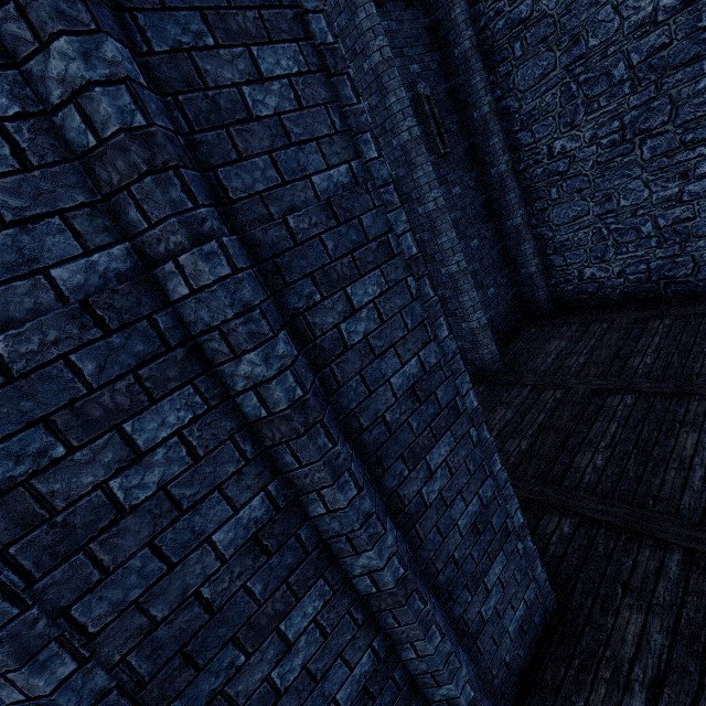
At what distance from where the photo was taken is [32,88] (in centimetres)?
148

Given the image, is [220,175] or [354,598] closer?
[220,175]

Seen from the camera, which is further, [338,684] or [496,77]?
[496,77]

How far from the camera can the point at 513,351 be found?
32.1ft

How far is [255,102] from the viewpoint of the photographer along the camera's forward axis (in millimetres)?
2059

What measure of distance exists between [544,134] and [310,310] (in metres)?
9.82

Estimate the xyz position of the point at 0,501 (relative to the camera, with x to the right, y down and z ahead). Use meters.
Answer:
(-1.40, 0.59, 1.41)

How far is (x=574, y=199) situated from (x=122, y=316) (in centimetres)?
1080

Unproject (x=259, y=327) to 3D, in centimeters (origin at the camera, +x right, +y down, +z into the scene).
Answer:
(-49, -14, 186)

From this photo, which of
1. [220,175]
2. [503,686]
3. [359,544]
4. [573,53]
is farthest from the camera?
[573,53]

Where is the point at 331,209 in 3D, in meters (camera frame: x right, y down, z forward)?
(-0.14, -0.96, 2.35)

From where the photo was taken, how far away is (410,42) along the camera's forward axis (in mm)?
8531

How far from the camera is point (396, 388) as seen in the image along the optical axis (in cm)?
268

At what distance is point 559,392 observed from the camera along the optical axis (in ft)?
24.4

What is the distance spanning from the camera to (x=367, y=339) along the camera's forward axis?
252 cm

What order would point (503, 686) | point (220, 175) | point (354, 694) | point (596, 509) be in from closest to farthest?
1. point (220, 175)
2. point (354, 694)
3. point (503, 686)
4. point (596, 509)

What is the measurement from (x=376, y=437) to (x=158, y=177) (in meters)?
2.00

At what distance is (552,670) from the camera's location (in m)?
3.65

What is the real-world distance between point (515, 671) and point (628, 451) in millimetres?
3654

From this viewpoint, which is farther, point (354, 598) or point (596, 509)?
point (596, 509)

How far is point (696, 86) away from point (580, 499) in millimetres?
8131

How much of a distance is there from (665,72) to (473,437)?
29.2ft

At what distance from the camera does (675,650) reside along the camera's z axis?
3391mm
